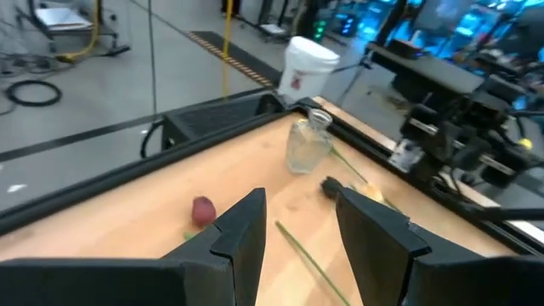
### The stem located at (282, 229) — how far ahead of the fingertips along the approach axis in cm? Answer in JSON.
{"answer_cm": 28.0}

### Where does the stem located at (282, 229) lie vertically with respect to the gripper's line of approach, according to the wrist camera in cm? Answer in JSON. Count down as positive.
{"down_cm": 20.6}

